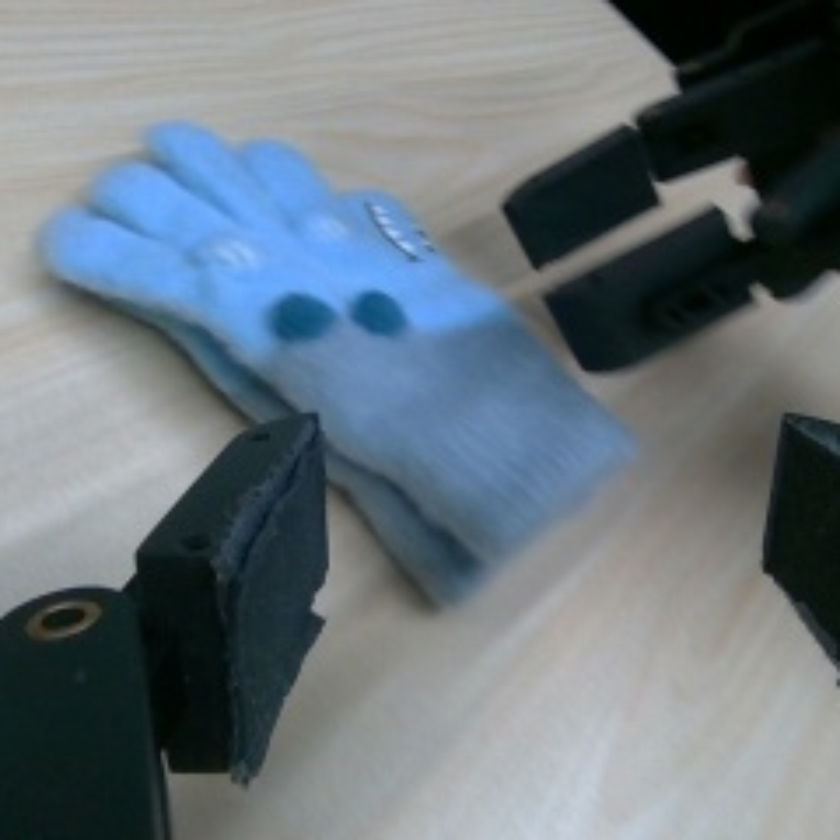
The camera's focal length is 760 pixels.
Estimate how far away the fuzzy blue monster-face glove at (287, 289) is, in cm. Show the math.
Physical size ≈ 12.6 cm
Edge pixels: (139, 162), (556, 520)
Apparent size = √((556 − 139)² + (520 − 162)²) = 550 px
Distance from the camera = focal length × physical size ÷ apparent size = 760 × 12.6 ÷ 550 = 17.4 cm
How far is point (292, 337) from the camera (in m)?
0.15
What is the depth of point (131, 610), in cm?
6.7
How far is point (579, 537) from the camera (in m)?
0.20
